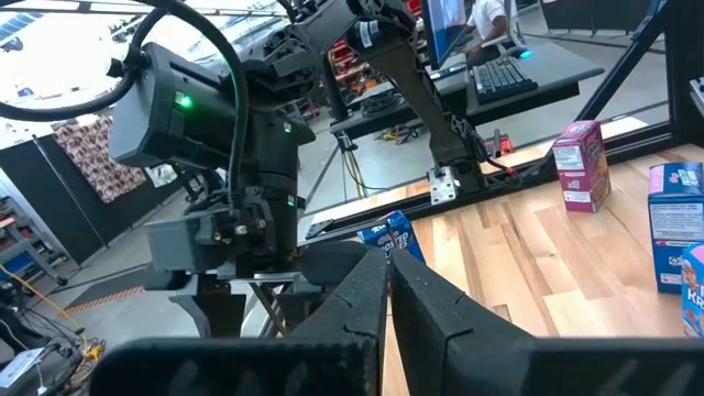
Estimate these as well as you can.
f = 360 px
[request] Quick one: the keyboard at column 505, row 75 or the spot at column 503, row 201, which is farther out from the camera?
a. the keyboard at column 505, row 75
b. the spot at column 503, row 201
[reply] a. the keyboard at column 505, row 75
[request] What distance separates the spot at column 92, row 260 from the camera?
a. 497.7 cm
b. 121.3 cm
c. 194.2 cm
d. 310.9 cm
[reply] a. 497.7 cm
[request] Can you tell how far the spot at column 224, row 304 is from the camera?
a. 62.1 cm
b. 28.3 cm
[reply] b. 28.3 cm
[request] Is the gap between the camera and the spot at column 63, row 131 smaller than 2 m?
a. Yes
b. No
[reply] b. No
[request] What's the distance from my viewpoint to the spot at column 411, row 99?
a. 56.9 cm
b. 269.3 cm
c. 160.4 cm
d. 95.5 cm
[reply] a. 56.9 cm
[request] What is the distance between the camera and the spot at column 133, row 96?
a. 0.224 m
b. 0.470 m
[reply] a. 0.224 m
